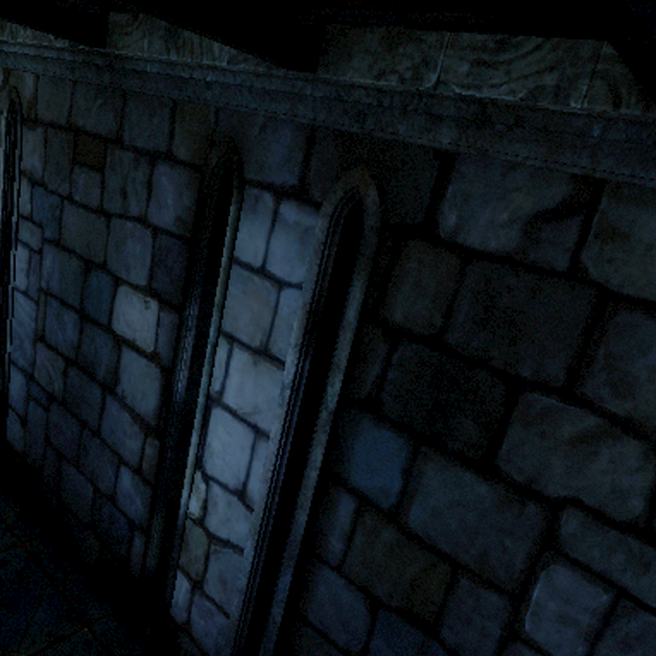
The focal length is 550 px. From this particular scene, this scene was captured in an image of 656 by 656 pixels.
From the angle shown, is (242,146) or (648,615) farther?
(242,146)

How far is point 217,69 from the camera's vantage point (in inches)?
120

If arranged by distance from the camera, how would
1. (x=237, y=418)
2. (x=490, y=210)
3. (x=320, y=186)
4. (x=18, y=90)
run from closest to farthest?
(x=490, y=210), (x=320, y=186), (x=237, y=418), (x=18, y=90)

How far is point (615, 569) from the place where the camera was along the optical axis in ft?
7.00

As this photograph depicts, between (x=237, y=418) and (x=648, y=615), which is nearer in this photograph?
(x=648, y=615)

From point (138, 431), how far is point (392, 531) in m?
2.21

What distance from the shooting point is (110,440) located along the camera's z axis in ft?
14.1

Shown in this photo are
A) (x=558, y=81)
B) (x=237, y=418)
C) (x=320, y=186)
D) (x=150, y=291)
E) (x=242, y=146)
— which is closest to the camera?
(x=558, y=81)

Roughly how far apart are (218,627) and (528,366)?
2.83 m

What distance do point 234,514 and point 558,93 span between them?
9.50 feet

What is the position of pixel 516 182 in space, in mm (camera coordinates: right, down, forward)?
(749, -579, 2236)

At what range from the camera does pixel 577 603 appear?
2.23 meters

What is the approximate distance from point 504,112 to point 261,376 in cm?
188

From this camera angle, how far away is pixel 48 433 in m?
4.97

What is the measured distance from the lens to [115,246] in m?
4.02

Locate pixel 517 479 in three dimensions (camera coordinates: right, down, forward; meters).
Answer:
(0.80, 0.64, 2.33)

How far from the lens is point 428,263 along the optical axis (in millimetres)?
2495

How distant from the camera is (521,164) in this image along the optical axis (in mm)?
2213

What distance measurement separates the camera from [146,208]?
3.75 m

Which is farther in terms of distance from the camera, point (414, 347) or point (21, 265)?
point (21, 265)

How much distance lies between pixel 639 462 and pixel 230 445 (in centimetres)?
226

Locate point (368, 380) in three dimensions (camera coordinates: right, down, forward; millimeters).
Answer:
(197, 265, 2750)

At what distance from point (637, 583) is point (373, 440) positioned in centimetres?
123
